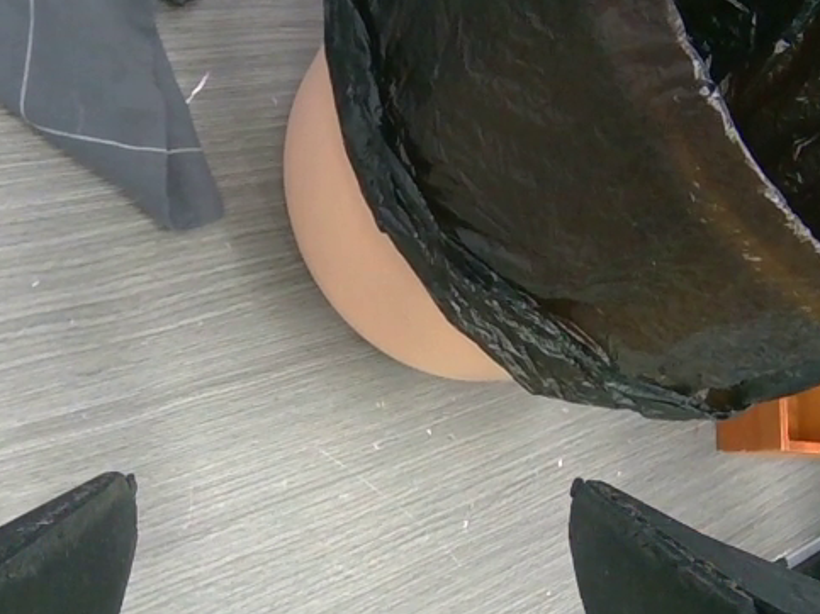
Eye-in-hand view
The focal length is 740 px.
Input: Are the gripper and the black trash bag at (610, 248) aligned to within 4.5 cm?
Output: no
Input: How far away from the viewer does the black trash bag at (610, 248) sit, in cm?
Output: 20.3
